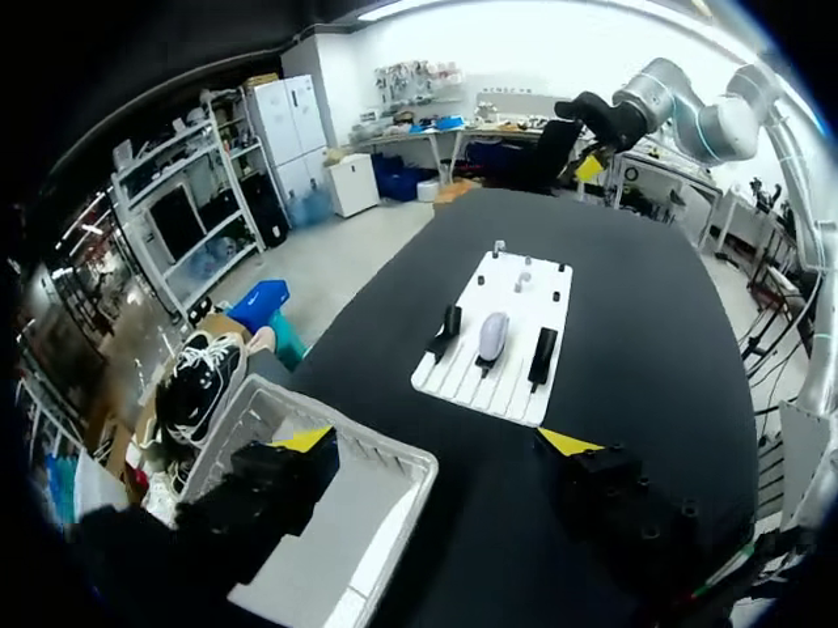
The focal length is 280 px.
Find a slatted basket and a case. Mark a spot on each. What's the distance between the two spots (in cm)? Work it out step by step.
Slatted basket: at (394, 461), depth ≈ 22.2 cm
Case: at (494, 335), depth ≈ 28.8 cm
Difference in the image plane ≈ 14.7 cm
Depth difference = 28.8 - 22.2 = 6.6 cm
Total distance = √(difference in the image plane² + depth difference²) = √(14.7² + 6.6²) = 16.1 cm
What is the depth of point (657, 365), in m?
0.288
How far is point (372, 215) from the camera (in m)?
2.650
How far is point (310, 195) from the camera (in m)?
2.620
